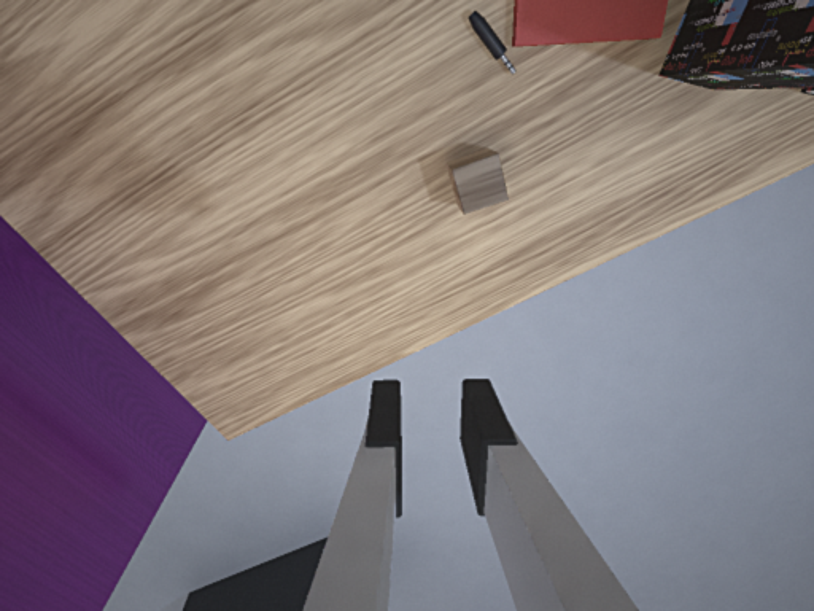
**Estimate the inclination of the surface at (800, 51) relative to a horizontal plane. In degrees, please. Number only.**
90

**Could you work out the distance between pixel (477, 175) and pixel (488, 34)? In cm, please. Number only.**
8.5

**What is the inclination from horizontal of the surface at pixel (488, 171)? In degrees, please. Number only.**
0

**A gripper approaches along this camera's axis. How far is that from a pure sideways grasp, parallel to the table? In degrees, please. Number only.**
63

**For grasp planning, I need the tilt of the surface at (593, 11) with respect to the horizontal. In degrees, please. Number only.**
0

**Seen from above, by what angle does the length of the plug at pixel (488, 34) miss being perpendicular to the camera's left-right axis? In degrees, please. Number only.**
39

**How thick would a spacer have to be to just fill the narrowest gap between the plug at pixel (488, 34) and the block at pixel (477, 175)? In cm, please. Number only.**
4.7

